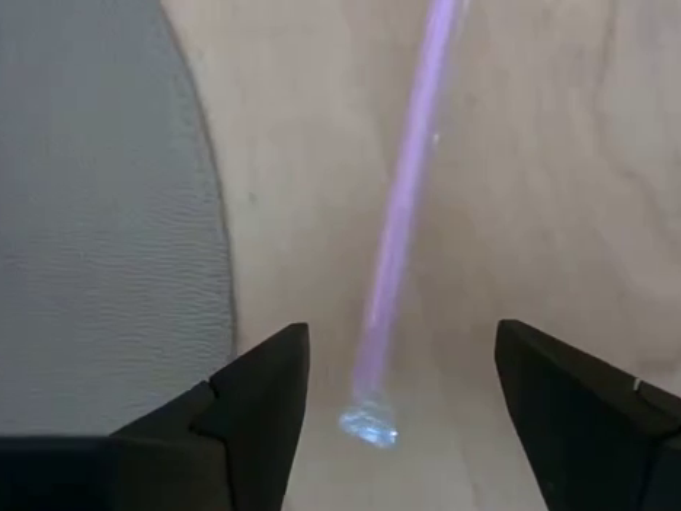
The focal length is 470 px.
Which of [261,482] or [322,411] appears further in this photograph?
[322,411]

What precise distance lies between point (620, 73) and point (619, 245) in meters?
0.044

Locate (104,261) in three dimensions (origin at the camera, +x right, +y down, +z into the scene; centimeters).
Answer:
(-6.4, 0.2, 13.0)

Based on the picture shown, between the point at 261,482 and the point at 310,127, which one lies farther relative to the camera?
the point at 310,127

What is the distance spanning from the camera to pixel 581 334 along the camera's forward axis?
11.8 cm

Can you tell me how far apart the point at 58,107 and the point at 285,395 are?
4.15 inches

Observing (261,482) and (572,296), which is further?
(572,296)

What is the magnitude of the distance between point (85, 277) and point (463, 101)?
0.112m

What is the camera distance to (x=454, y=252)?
0.121 metres

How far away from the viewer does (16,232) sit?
132 mm

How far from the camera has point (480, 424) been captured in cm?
12.0

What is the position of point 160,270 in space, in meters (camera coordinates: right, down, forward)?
(-0.048, 0.004, 0.128)

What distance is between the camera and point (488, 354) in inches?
4.72

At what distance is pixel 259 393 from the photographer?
2.74 inches

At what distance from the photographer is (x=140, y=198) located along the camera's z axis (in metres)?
0.129

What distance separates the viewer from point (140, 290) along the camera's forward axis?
5.07 inches

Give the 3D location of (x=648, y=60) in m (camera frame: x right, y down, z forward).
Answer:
(0.078, -0.050, 0.116)

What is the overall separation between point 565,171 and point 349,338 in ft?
0.230

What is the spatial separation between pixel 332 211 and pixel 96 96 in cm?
7.2

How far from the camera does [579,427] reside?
71mm

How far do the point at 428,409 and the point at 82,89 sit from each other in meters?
0.127
